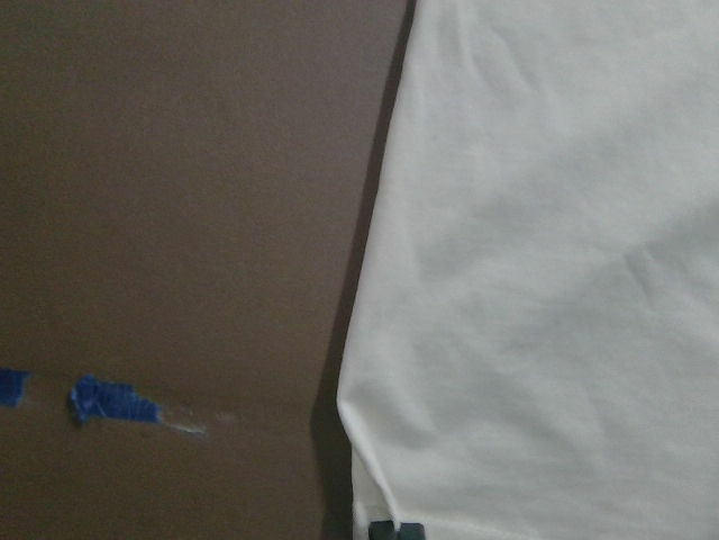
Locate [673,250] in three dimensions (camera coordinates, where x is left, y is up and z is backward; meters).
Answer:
(-0.116, 0.008, -0.193)

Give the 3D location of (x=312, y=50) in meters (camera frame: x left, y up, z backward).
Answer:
(0.015, 0.072, -0.170)

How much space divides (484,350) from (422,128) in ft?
0.25

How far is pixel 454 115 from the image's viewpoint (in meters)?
0.18

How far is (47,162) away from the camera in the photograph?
0.15m

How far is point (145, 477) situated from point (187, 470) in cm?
1.2

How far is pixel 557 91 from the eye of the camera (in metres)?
0.19

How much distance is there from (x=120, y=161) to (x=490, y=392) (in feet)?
0.45

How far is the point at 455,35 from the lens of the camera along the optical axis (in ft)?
0.59

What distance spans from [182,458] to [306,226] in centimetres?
7.9

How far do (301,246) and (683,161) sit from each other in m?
0.15

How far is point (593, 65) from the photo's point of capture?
7.56 inches

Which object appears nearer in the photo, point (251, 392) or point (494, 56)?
point (251, 392)

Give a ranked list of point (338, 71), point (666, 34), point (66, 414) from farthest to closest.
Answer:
point (666, 34), point (338, 71), point (66, 414)

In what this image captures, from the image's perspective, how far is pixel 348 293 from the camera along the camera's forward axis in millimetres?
168

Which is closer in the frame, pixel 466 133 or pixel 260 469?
pixel 260 469

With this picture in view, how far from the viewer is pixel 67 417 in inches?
5.87

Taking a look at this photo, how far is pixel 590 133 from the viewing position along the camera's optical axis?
0.623ft

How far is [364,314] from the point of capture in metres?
0.17

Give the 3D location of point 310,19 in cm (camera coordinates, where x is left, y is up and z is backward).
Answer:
(1.6, 8.3, -17.0)

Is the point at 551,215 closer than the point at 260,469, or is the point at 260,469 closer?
the point at 260,469

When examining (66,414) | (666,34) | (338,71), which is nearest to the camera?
(66,414)

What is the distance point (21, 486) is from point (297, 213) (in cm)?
11.1
